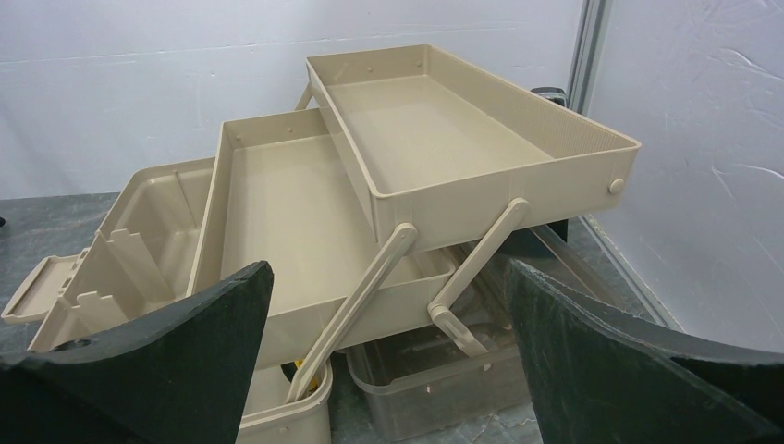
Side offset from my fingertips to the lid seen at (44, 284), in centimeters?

left: 32.8 centimeters

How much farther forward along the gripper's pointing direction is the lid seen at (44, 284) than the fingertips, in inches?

4.4 inches

